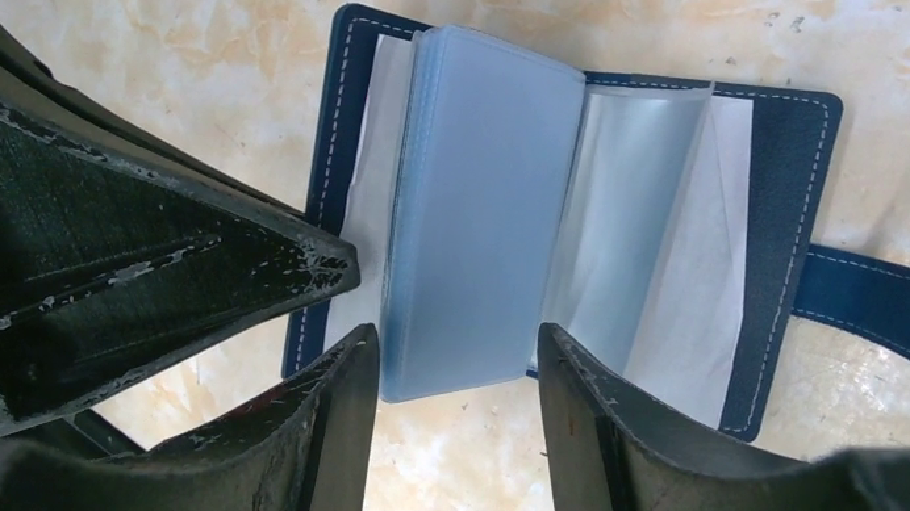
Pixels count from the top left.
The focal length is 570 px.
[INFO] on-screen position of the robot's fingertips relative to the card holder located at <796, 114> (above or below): below
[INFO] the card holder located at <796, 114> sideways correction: right: 9.4 centimeters
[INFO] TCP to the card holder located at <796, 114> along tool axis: 5.0 centimeters
